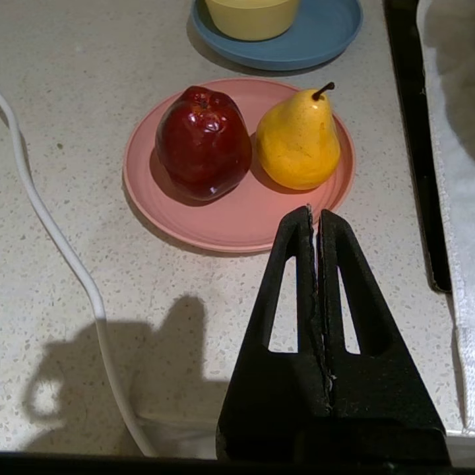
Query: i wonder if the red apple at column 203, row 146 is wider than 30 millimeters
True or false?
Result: true
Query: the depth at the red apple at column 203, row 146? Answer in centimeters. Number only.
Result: 28.8
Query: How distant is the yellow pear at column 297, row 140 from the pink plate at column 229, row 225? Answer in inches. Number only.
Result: 3.2
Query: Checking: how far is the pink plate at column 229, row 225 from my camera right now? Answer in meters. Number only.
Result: 0.332
